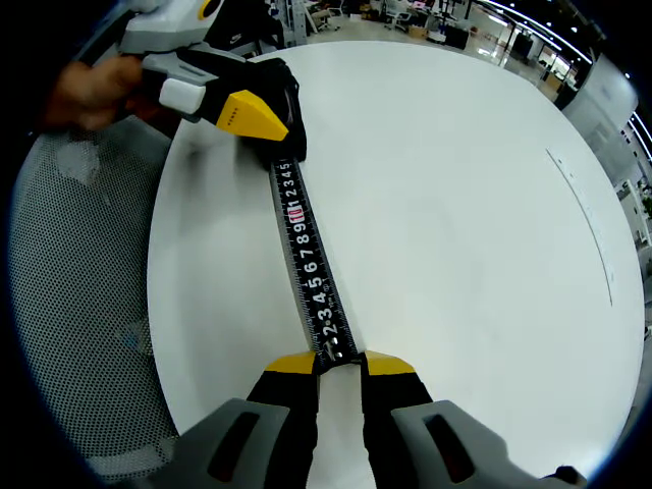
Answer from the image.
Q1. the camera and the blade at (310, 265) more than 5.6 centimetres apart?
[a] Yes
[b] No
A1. [a] Yes

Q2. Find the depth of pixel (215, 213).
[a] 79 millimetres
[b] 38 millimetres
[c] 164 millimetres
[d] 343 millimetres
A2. [c] 164 millimetres

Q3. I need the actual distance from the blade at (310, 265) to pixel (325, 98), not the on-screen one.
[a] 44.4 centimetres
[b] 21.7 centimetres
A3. [b] 21.7 centimetres

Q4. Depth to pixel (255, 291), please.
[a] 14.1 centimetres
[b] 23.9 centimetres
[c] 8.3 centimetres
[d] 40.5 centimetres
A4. [a] 14.1 centimetres

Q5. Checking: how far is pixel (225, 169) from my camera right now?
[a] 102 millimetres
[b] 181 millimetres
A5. [b] 181 millimetres

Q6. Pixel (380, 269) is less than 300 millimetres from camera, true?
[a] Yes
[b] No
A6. [a] Yes

